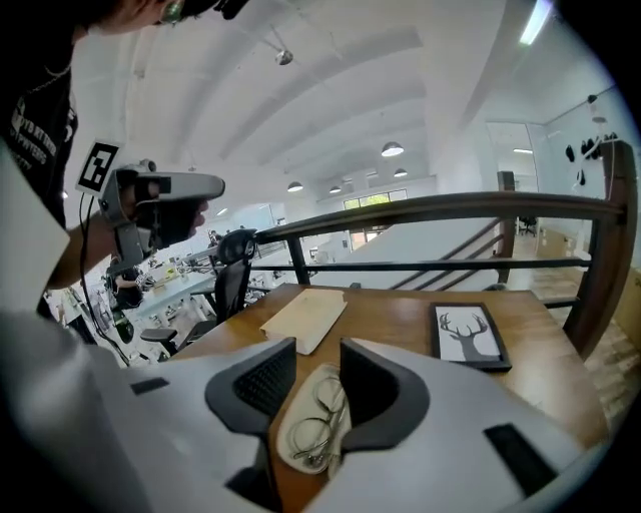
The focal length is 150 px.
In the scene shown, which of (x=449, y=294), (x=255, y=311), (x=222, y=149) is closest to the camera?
(x=449, y=294)

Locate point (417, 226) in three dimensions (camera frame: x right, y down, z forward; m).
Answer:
(1.152, -0.410, 1.594)

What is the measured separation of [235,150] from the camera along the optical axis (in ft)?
11.283

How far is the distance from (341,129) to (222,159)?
3.602 metres

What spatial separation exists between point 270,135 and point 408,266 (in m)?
4.634

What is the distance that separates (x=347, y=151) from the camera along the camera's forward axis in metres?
4.602

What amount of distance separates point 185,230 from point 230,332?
0.396 meters

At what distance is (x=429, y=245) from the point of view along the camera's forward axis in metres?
1.560

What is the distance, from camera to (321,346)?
32.2cm

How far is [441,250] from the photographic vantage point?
1.494m

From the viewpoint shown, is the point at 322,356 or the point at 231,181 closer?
the point at 322,356

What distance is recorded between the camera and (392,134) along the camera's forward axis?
3.676 metres

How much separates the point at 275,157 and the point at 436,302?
18.712 ft

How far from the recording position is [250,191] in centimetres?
490.1

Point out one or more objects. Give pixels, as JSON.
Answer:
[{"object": "glasses", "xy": [327, 412]}, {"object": "case", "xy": [292, 442]}]

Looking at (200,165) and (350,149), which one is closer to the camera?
(200,165)

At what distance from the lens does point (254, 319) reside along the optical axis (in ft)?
1.604

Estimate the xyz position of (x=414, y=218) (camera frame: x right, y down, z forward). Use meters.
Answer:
(0.297, -0.134, 0.423)
